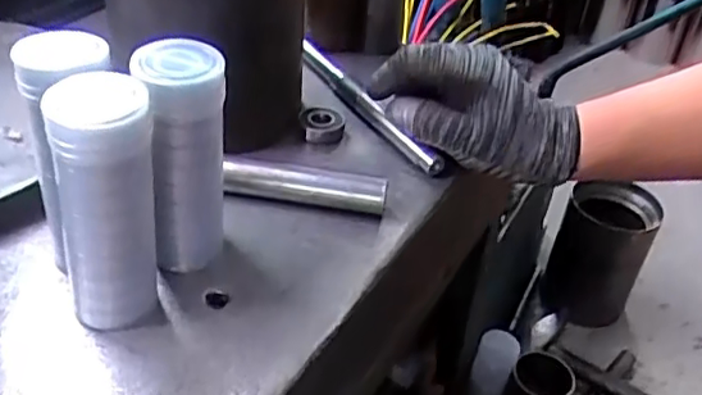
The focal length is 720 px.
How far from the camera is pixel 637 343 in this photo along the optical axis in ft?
3.184

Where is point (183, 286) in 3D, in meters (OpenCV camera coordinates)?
(-0.091, 0.048, 0.390)

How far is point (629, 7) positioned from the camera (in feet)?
5.433

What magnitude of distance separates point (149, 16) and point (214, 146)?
0.471ft

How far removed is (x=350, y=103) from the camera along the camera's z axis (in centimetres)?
54.5

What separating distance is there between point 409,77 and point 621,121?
14.5cm

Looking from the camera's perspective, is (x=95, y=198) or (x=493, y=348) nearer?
(x=95, y=198)

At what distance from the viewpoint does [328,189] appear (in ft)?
1.449

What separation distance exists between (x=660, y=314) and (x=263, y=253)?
789 millimetres

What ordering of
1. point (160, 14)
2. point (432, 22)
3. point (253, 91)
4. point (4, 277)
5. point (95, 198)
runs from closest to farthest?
point (95, 198) → point (4, 277) → point (160, 14) → point (253, 91) → point (432, 22)

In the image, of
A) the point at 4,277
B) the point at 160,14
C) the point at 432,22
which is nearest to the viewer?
the point at 4,277

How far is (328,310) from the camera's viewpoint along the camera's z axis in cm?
37.9

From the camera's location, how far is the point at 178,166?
1.140 ft

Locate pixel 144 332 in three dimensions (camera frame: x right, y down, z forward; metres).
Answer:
(-0.104, 0.068, 0.362)

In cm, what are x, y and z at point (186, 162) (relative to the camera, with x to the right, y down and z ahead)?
(-8.0, -1.7, 34.8)

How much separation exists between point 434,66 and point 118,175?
0.791 feet

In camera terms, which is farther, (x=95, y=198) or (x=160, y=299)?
(x=160, y=299)

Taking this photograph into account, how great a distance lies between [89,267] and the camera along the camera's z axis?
336 mm

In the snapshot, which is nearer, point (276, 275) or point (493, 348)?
point (276, 275)

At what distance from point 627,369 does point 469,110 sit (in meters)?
0.615

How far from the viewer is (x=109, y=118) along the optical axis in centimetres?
29.2

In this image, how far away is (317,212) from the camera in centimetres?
44.5

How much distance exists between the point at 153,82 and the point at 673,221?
908 mm
